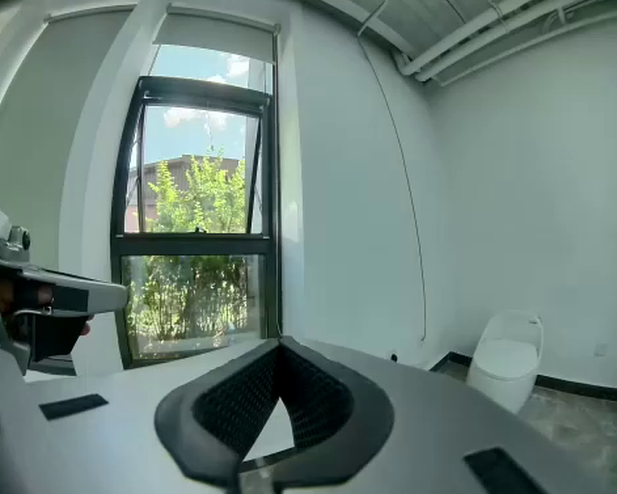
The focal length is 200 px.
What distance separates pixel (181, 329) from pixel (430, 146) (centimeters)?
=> 206.5
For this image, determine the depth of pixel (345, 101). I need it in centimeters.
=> 90.8
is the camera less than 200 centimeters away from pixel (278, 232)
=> yes
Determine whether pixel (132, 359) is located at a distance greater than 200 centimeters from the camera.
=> no
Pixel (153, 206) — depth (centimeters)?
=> 84.8
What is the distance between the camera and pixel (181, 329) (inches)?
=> 33.5
